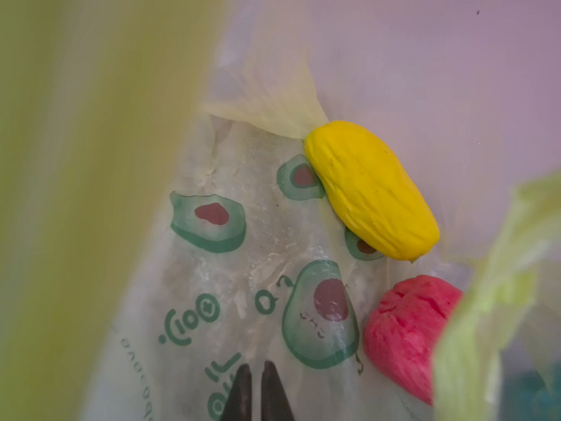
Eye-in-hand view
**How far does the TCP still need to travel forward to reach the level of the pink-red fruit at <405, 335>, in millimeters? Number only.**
43

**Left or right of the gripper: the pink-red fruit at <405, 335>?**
right

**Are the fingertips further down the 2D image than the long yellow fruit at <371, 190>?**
yes

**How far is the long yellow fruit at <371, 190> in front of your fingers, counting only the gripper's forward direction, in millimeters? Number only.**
118

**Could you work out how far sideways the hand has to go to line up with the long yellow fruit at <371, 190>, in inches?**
3.4 right

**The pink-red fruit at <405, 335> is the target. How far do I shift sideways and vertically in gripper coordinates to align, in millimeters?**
86 right, 29 down

